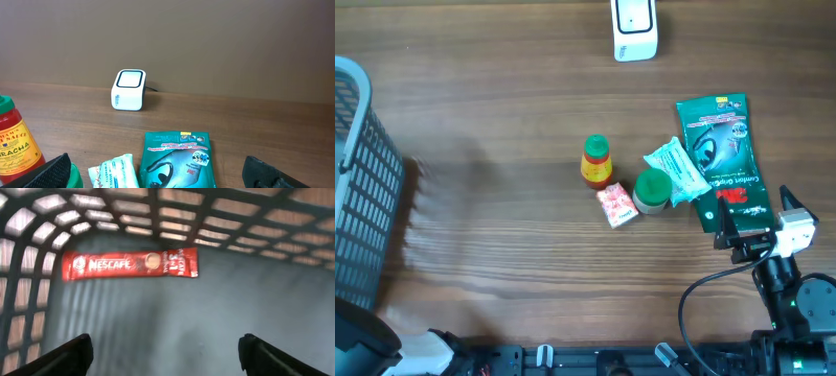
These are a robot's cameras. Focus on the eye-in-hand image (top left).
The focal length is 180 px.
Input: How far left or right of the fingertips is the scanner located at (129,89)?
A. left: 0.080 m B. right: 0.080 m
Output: A
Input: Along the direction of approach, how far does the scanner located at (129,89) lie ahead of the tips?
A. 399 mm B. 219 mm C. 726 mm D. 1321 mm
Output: A
